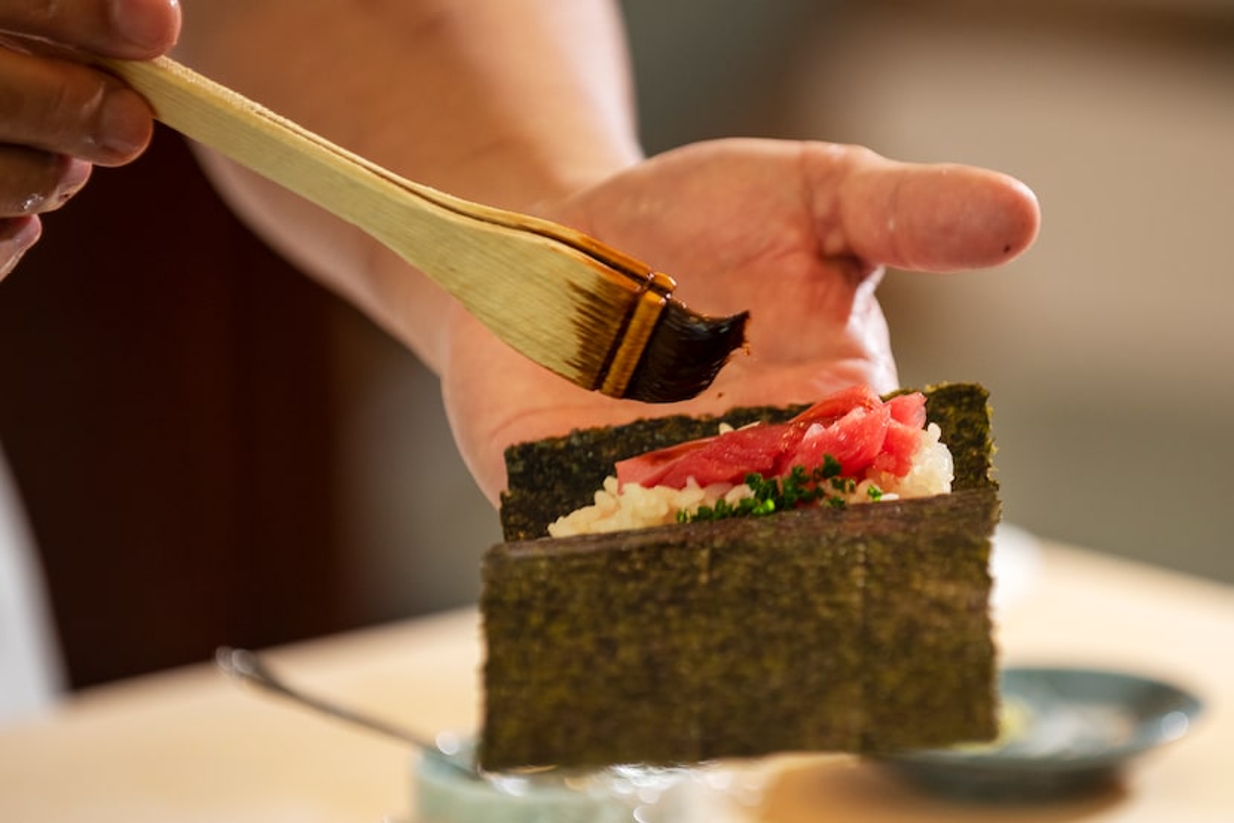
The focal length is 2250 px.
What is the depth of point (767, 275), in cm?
45.2
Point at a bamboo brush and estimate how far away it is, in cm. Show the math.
Position in the image: (473, 250)
Endpoints: (107, 63), (714, 375)
Size in the image = sqrt((714 - 107)^2 + (375 - 63)^2) = 682 px
Real size ≈ 12.5 cm
Depth = focal length * real size / size in the image = 2250 * 12.5 / 682 = 41.2 cm
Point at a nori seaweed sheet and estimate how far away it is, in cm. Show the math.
Position in the image: (738, 617)
Endpoints: (488, 639), (987, 594)
Size in the image = sqrt((987 - 488)^2 + (639 - 594)^2) = 501 px
Real size ≈ 9.4 cm
Depth = focal length * real size / size in the image = 2250 * 9.4 / 501 = 42.2 cm
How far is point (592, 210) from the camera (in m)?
0.465
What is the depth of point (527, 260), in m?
0.409
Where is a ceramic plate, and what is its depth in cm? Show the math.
Position in the image: (1059, 734)
Endpoints: (898, 770), (1193, 695)
Size in the image = sqrt((1193 - 898)^2 + (770 - 695)^2) = 304 px
Real size ≈ 9.9 cm
Depth = focal length * real size / size in the image = 2250 * 9.9 / 304 = 73.3 cm
